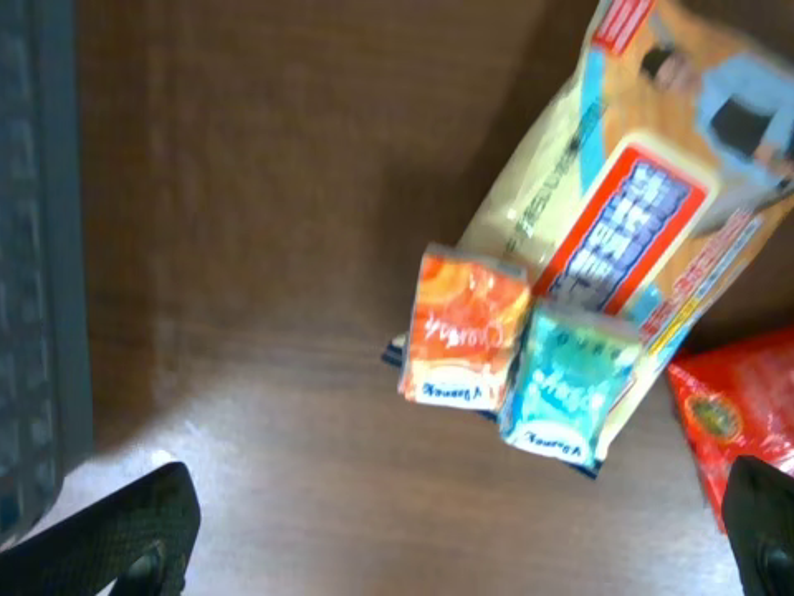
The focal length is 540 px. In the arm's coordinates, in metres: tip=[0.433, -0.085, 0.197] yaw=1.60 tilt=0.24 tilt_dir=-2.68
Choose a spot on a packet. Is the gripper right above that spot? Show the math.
Packet: at (472, 290)
Spot straight below the gripper: (498, 293)
Gap right in the image ≈ -0.012 m
Gap up in the image ≈ 0.001 m
Image right, in the arm's axes = (cos(yaw), sin(yaw)) = (cos(1.60), sin(1.60)) = (-0.029, 1.000)
Image up, in the arm's axes = (-sin(yaw), cos(yaw)) = (-1.000, -0.029)
Move = gap right × image right + gap up × image up = -0.012 × (-0.029, 1.000) + 0.001 × (-1.000, -0.029) = (-0.001, -0.012) m
New position = tip + move = (0.433, -0.085) + (-0.001, -0.012) = (0.432, -0.097) m
Length of the move = √((-0.001)² + (-0.012)²) = 0.012 m
Lined up (within 0.02 m)? 0.012 < 0.02, so yes
